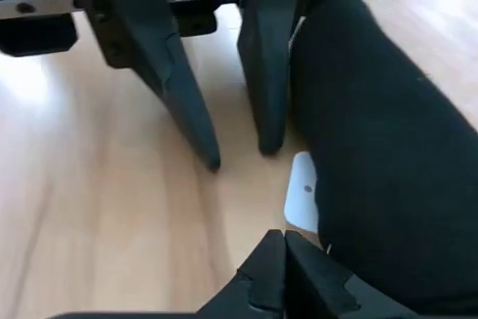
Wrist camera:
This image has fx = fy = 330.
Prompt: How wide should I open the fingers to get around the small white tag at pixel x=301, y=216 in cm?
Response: 1.0

